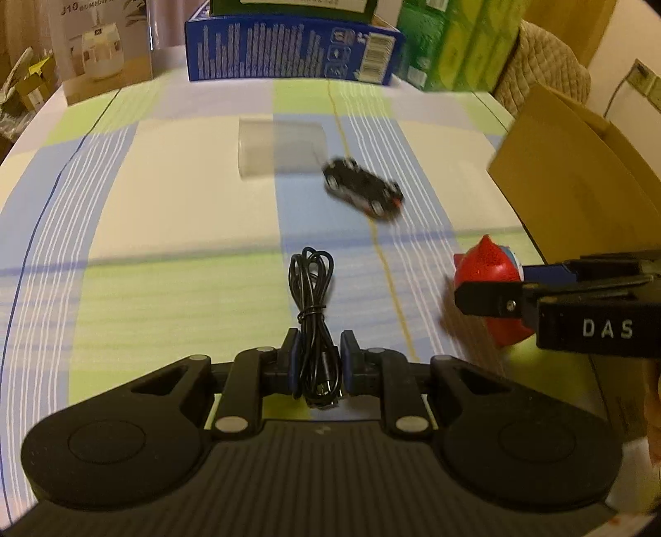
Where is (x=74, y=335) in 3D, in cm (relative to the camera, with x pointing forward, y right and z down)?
(14.4, -15.9, 4.3)

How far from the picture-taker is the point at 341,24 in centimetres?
29.1

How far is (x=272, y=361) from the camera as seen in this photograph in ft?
0.34

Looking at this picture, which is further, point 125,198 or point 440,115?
point 440,115

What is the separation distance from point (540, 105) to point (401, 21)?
0.896ft

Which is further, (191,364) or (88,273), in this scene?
(88,273)

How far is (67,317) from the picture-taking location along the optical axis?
14.8 centimetres

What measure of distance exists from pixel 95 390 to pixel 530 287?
236 millimetres

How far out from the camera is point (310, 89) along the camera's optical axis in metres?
0.33

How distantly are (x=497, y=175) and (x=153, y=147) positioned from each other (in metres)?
0.35

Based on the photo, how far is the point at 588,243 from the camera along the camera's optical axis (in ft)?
0.64

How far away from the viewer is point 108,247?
0.594 ft

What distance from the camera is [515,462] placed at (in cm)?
4.3

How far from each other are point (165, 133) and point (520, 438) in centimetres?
32.8

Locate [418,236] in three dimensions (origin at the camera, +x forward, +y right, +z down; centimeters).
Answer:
(23.7, 7.2, -2.3)

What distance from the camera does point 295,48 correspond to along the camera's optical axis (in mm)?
308

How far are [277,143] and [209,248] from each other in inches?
4.93

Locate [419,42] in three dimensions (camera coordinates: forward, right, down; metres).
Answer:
(0.354, 0.134, -0.326)

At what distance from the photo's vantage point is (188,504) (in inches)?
1.44

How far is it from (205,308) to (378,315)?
0.11 metres

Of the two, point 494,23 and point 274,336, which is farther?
point 494,23

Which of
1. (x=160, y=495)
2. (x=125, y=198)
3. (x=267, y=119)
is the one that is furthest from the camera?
(x=267, y=119)

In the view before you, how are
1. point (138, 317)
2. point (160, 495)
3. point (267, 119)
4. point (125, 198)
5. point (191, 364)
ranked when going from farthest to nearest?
point (267, 119) → point (125, 198) → point (138, 317) → point (191, 364) → point (160, 495)
